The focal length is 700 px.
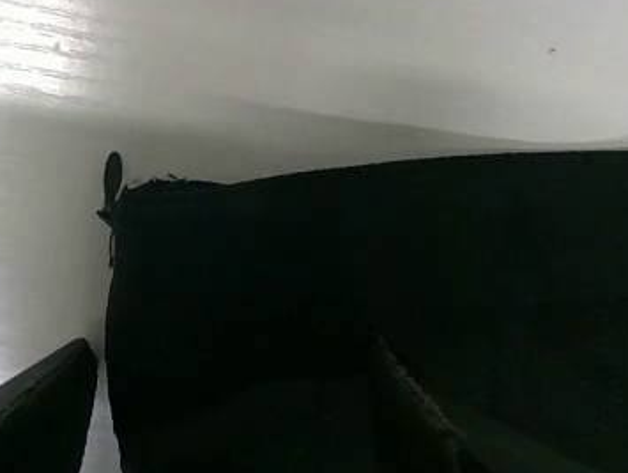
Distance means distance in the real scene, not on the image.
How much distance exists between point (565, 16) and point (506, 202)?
0.130 ft

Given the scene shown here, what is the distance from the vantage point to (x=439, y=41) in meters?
0.145

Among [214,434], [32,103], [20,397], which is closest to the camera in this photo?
[20,397]

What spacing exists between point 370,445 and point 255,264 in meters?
0.050

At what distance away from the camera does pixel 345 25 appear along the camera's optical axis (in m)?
0.140

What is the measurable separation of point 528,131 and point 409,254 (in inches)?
1.44

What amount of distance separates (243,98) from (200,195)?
0.021 meters

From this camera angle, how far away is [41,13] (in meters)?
0.126

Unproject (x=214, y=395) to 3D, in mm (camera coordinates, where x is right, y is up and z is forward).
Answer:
(-22, -35, 151)

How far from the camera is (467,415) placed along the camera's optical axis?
10.2 centimetres

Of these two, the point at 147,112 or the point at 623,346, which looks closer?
the point at 147,112

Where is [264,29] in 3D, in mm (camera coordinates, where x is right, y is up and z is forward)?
(-10, 40, 136)

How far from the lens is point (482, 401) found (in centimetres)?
16.2

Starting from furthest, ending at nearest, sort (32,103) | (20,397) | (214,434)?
(214,434)
(32,103)
(20,397)

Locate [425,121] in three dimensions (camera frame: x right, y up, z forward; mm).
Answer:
(23, 24, 149)

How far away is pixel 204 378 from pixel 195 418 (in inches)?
0.40

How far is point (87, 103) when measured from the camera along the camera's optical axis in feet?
0.437

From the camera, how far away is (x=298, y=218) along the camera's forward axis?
147 millimetres

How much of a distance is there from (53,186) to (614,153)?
0.121 metres

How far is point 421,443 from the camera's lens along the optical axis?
10.2 centimetres

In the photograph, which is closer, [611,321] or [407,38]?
[407,38]

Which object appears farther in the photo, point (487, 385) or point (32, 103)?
point (487, 385)

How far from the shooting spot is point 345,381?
155mm
